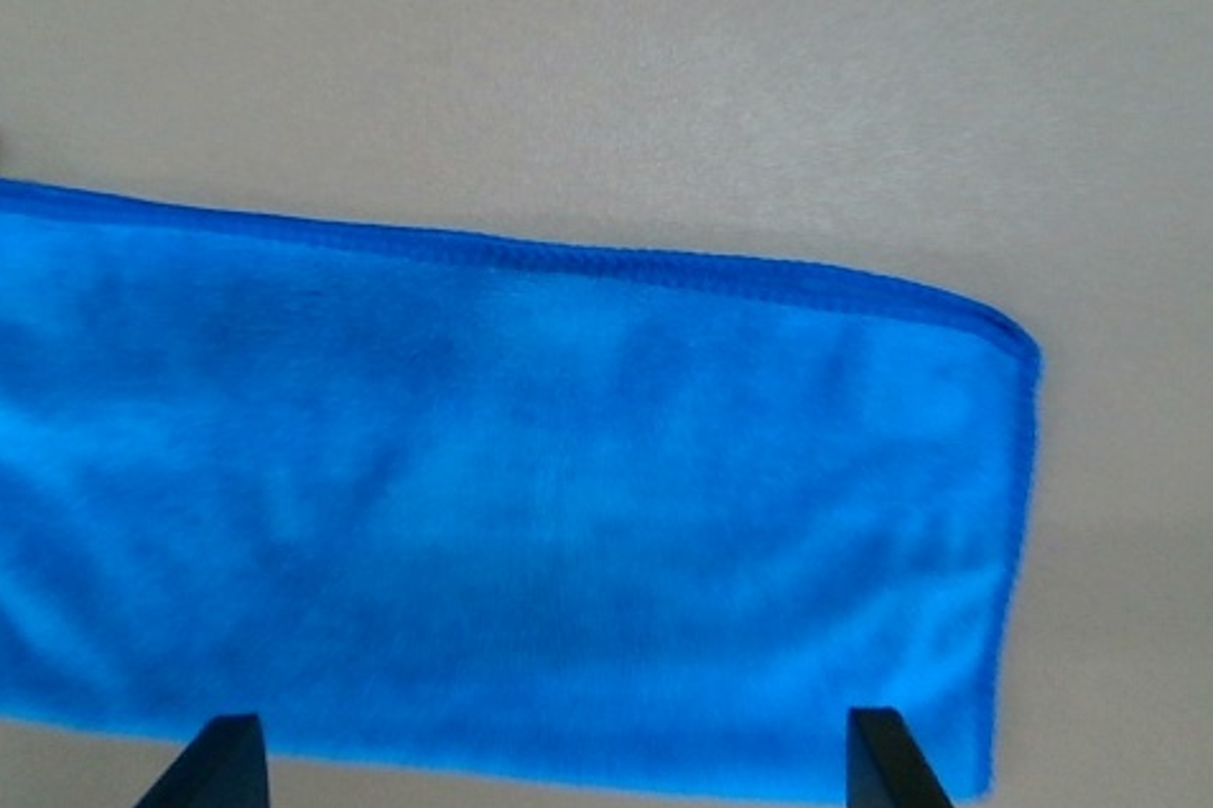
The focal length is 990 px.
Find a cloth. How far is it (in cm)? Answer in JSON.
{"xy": [449, 500], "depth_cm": 26.9}
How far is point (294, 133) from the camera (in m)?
0.258
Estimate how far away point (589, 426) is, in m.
0.267
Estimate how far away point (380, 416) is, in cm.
26.4
